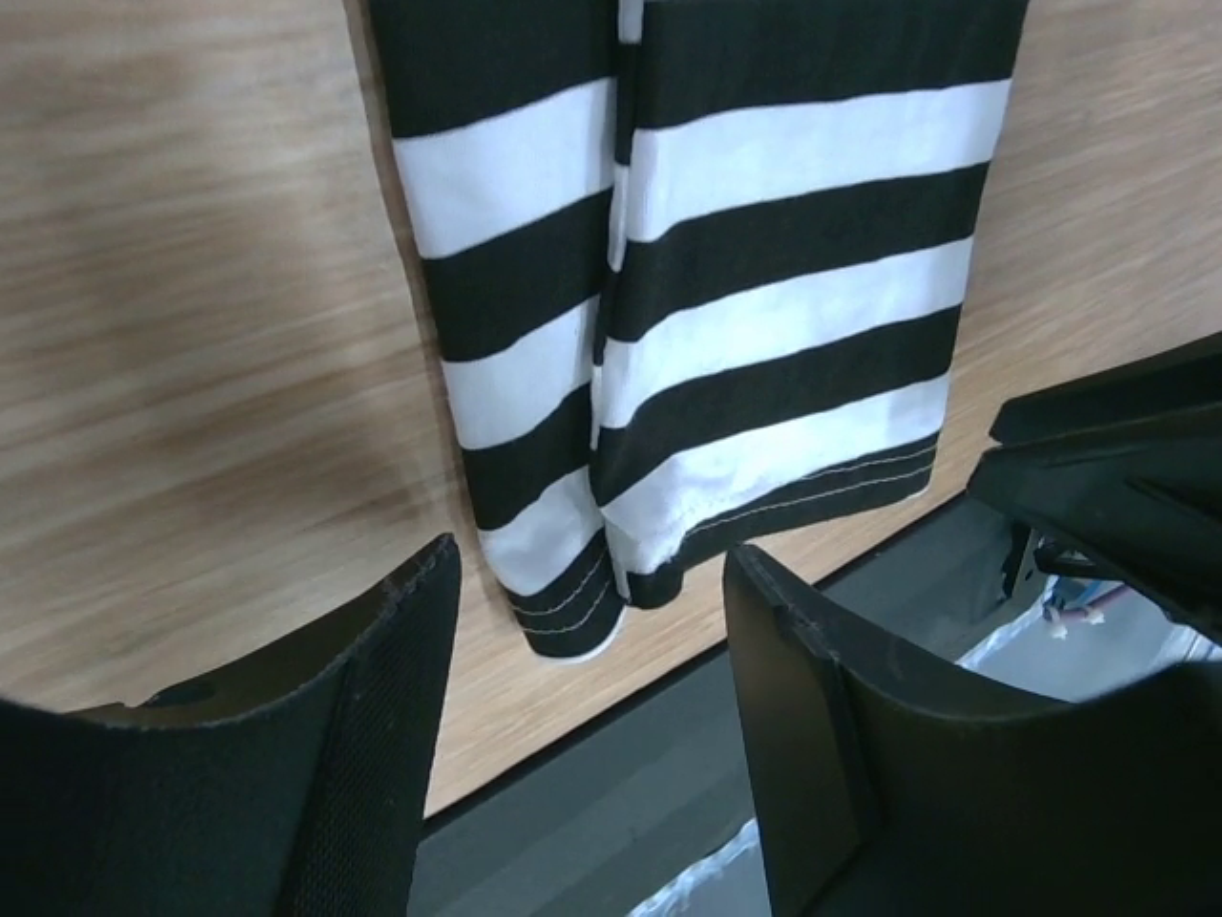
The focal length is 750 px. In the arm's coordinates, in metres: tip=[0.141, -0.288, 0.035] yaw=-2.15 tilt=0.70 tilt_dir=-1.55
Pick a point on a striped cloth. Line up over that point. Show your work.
Striped cloth: at (694, 211)
Where the gripper would land: (551, 516)
Offset right in the image ≈ 0.032 m
Offset up in the image ≈ 0.061 m
Image right, in the arm's axes = (cos(yaw), sin(yaw)) = (cos(-2.15), sin(-2.15)) = (-0.547, -0.837)
Image up, in the arm's axes = (-sin(yaw), cos(yaw)) = (0.837, -0.547)
Move = offset right * image right + offset up * image up = 0.032 * (-0.547, -0.837) + 0.061 * (0.837, -0.547) = (0.034, -0.060) m
New position = tip + move = (0.141, -0.288) + (0.034, -0.060) = (0.175, -0.348) m
Length of the move = sqrt(0.034^2 + (-0.060)^2) = 0.069 m
Lined up to begin with (within 0.02 m)? 0.069 >= 0.02, so no
